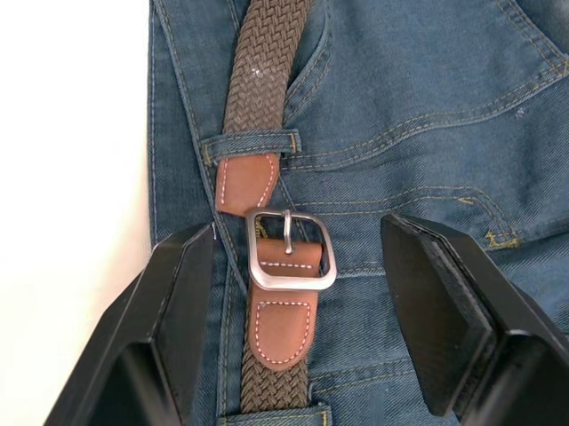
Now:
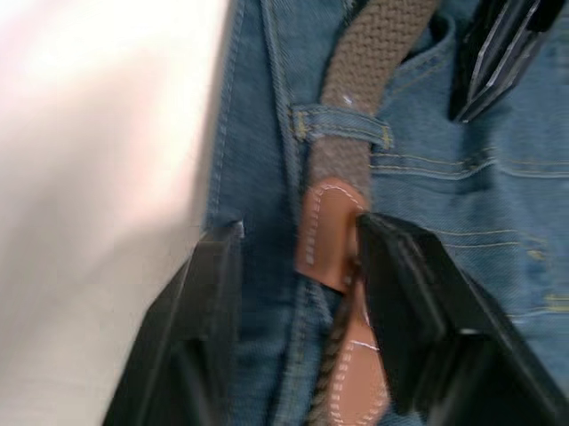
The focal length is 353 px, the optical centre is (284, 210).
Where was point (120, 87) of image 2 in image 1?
[107, 94]
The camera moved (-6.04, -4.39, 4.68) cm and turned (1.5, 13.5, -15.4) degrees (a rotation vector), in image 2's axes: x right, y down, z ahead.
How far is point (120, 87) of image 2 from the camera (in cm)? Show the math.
In image 1: (107, 94)
Lens distortion: small
Without the rotation = (107, 94) rotated by (-1.5, -13.5, 15.4) degrees = (35, 27)
Disparity in x = 35 - 120 = -85 px
Pixels from centre = 35 - 284 = -249 px
Depth = (focal length × move right - pixels from centre × move ahead) / disparity = (353 × (-6.04) - (-249) × 4.68) / (-85) = (-2132.12 - (-1165.32)) / (-85) = -966.8 / (-85) = 11.4 cm
